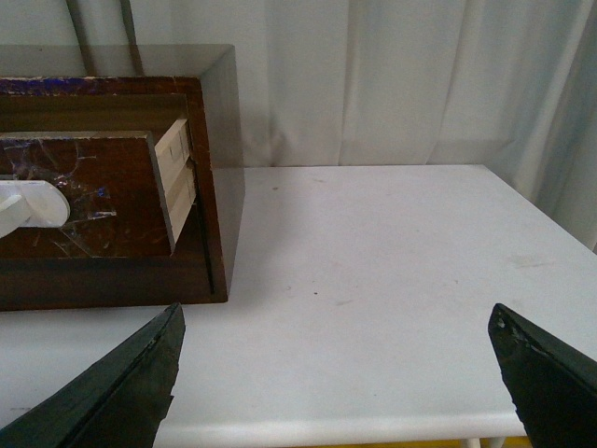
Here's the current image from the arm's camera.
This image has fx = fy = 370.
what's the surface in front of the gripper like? it's a plain white tabletop with a few faint marks on it.
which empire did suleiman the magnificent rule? the ottoman empire
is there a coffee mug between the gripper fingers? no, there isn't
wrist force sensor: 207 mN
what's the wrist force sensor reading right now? the wrist force sensor reads 207 mN.
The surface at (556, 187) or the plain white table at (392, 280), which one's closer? The plain white table at (392, 280).
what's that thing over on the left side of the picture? it's a dark brown wooden cabinet with a drawer pulled partly open.
